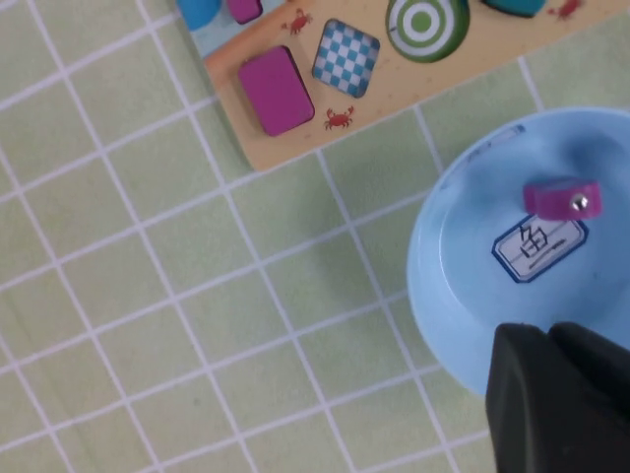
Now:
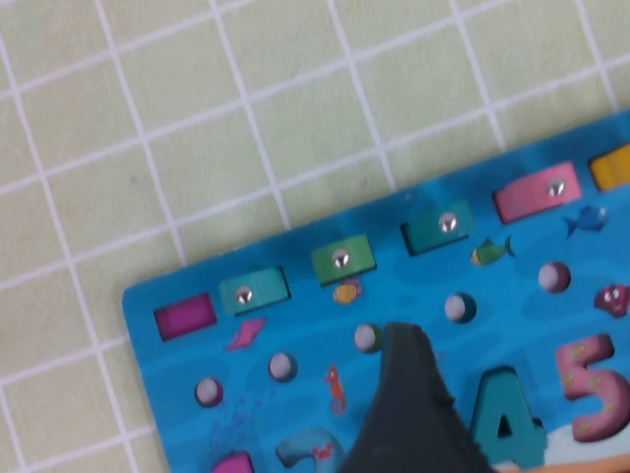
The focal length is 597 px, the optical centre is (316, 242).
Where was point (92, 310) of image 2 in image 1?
out of view
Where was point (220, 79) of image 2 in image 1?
out of view
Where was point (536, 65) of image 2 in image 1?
out of view
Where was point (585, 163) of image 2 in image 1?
out of view
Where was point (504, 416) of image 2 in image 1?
out of view
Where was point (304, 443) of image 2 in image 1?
out of view
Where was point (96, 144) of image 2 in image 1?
out of view
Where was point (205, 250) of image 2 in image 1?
out of view
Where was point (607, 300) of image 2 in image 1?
out of view
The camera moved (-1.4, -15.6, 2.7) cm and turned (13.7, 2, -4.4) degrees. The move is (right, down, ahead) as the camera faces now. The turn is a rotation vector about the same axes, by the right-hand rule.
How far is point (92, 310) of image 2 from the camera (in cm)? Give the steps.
In image 1: out of view, so can't triangulate
Depth by eye ≈ 26.8 cm
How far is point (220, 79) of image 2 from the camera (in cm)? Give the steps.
In image 1: out of view, so can't triangulate
Depth by eye ≈ 26.5 cm
